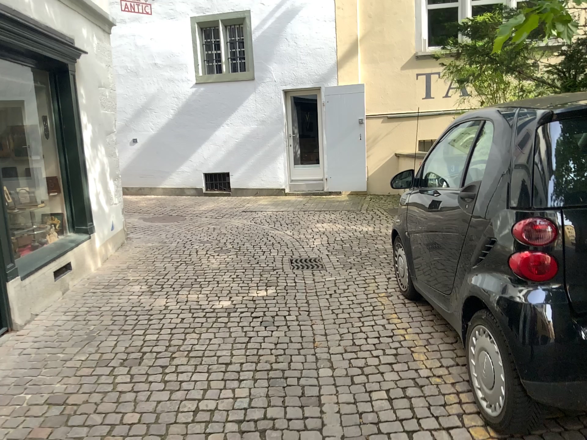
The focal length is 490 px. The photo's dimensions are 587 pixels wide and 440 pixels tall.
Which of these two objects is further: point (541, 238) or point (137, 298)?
point (137, 298)

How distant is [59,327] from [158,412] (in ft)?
5.13

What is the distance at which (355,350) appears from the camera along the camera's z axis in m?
3.28

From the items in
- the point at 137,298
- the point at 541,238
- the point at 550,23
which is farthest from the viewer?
the point at 137,298

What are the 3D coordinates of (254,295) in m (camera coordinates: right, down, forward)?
(-0.32, 0.70, 4.54)

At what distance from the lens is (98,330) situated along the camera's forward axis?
3691 mm

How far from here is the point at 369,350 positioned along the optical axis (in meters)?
3.27

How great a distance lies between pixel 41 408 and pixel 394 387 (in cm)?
195

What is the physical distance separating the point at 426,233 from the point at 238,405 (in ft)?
5.31

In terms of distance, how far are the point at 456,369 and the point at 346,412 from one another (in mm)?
807

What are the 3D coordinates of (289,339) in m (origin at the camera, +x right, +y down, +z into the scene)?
(0.00, 0.86, 3.51)

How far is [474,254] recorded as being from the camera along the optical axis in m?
2.63

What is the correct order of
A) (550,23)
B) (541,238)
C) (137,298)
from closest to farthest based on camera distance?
1. (541,238)
2. (550,23)
3. (137,298)

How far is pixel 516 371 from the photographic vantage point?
2002 millimetres

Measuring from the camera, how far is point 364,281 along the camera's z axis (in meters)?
4.85

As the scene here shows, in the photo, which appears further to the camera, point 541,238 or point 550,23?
point 550,23

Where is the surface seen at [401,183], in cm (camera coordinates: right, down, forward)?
(83, -27, 357)

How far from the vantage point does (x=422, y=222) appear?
328 cm

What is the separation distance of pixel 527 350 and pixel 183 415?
5.61 ft

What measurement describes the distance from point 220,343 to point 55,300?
1.79m

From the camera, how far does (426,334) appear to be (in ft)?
11.3

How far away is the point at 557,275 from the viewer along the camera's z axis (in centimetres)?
197
